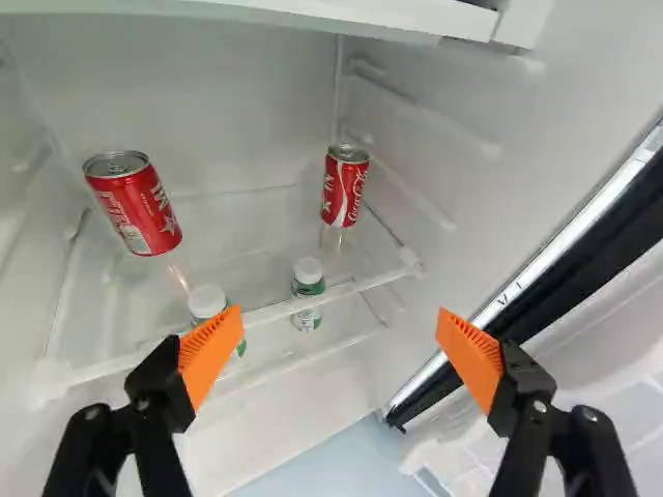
Operator: Pixel [354, 389] — depth?
Robot: approximately 0.554 metres
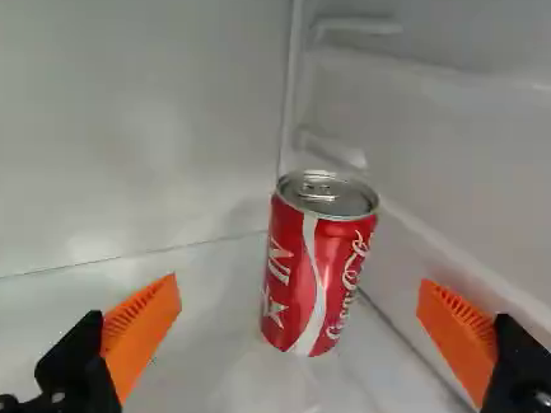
Operator: The red cylindrical metal can near [318, 271] — depth?
Robot: approximately 0.147 metres
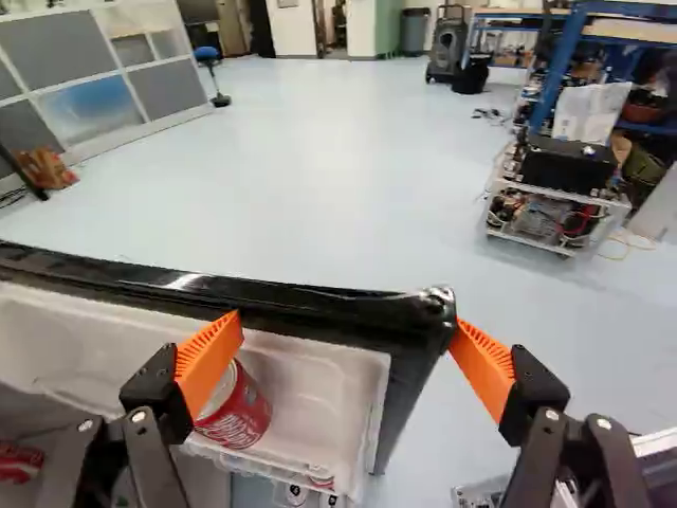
Operator: Pixel [477, 18] — depth?
Robot: approximately 3.358 metres
